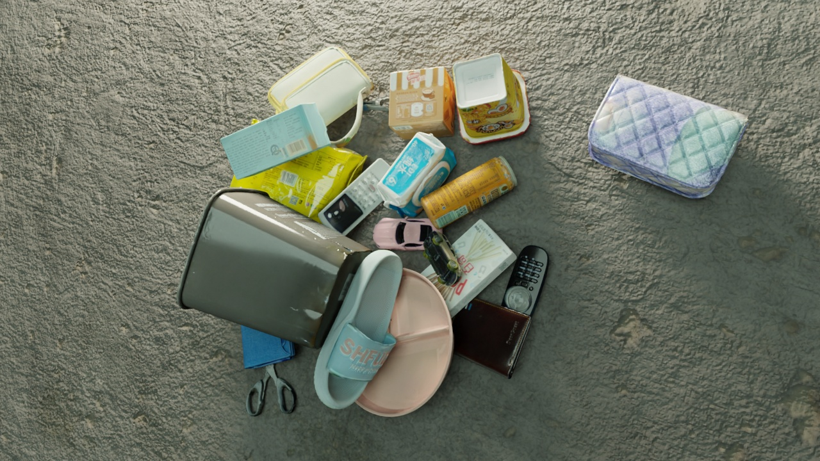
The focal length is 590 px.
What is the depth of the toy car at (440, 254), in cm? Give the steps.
Endpoints: (428, 234), (457, 282)
Actual span ≈ 8.6 cm
Span in pixels = √((457 − 428)² + (282 − 234)²) = 56 px
Depth = focal length × actual span / span in pixels = 590 × 8.6 / 56 = 90.6 cm
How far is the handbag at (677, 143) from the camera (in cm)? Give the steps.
Endpoints: (597, 109), (729, 161)
Actual span ≈ 20.6 cm
Span in pixels = √((729 − 597)² + (161 − 109)²) = 142 px
Depth = focal length × actual span / span in pixels = 590 × 20.6 / 142 = 85.6 cm
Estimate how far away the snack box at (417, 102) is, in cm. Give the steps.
Endpoints: (410, 69), (410, 139)
Actual span ≈ 11.6 cm
Span in pixels = 139 − 69 = 70 px
Depth = focal length × actual span / span in pixels = 590 × 11.6 / 70 = 97.8 cm
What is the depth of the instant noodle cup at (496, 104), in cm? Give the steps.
Endpoints: (482, 56), (498, 140)
Actual span ≈ 13.3 cm
Span in pixels = √((498 − 482)² + (140 − 56)²) = 86 px
Depth = focal length × actual span / span in pixels = 590 × 13.3 / 86 = 91.2 cm
